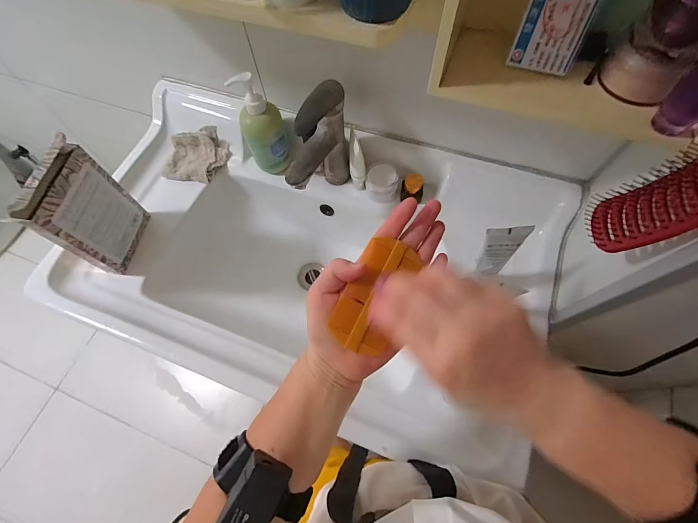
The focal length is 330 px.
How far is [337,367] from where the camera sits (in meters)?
0.281

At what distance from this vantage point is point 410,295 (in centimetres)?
23.3

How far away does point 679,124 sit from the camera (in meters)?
0.290

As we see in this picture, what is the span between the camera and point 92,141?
99.3cm

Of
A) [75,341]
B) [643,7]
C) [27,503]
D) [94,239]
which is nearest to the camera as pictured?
[643,7]

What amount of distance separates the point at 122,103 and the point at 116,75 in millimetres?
75

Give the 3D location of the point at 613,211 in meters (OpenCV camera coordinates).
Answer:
(0.259, -0.049, 0.321)

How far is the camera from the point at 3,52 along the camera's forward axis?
0.784 m

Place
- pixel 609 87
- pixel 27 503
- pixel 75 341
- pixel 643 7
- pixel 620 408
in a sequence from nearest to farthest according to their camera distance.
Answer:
pixel 620 408
pixel 643 7
pixel 609 87
pixel 27 503
pixel 75 341

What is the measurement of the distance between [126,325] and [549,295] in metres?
0.660

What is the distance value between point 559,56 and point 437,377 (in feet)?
1.094

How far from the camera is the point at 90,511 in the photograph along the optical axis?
120.2 cm

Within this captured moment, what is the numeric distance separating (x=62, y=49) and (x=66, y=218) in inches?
30.01

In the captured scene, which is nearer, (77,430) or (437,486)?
(437,486)

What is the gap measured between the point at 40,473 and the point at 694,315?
182.6cm

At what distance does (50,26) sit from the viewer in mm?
834

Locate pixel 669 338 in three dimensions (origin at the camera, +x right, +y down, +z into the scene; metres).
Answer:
(0.414, 0.099, 0.424)

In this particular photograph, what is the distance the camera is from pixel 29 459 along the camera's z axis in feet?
3.768

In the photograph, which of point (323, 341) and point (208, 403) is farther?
point (208, 403)

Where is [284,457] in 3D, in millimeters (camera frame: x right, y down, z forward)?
(-53, 160, 268)

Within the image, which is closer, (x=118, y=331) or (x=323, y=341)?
(x=323, y=341)

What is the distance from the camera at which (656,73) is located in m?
0.291

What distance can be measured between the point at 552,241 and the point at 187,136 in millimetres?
676
